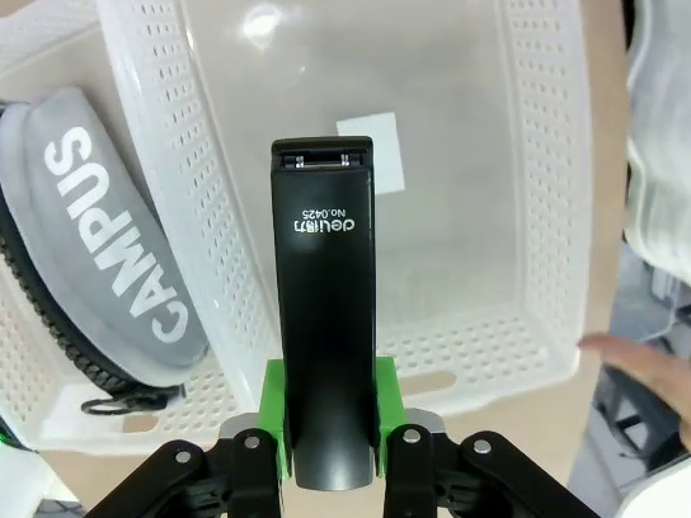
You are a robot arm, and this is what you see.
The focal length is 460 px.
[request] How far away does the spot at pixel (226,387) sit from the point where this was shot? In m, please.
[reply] 0.324 metres
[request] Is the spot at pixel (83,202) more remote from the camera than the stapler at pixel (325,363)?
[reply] yes
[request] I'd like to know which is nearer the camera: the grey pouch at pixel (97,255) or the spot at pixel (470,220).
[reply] the grey pouch at pixel (97,255)
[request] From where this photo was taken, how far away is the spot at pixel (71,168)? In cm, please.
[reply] 22.7 centimetres
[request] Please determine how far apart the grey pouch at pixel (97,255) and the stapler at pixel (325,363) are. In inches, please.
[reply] 7.4 inches
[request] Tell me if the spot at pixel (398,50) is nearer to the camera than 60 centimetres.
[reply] yes
